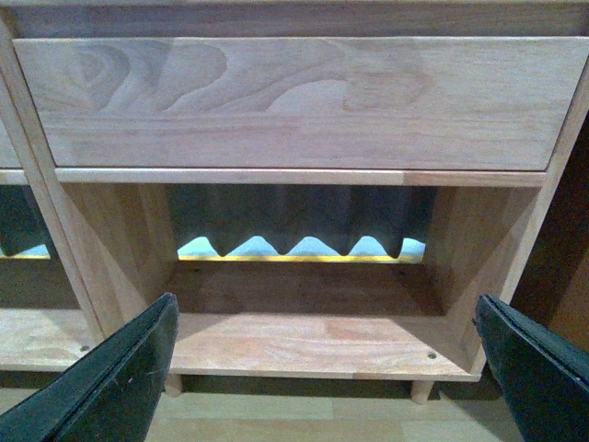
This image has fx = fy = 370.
Prompt: Can you estimate how far the point at column 184, row 127 is from the light wood floor near column 304, row 415 (centimeters)? A rough figure will do.
Response: 59

Prompt: If I'm looking through this camera, how far away is the point at column 339, row 38 (centimeters)? A rough figure will do.
Response: 33

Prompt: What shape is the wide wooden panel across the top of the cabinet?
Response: A long rectangle

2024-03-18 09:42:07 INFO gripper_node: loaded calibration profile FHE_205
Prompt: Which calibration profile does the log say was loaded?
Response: The log says calibration profile FHE_205 was loaded.

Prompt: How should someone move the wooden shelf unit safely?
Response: Empty it first and lift it by its solid frame with a second person, rather than dragging it on its short legs.

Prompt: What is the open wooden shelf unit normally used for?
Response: It is normally used for storing or displaying things.

Prompt: I'm trying to figure out if the point at column 467, row 368 or the point at column 583, row 114 is closer to the camera. Which?
Response: point at column 583, row 114

Prompt: Is the point at column 109, row 330 nearer the camera than the light wood floor near column 304, row 415, or is it the reverse?
Response: point at column 109, row 330

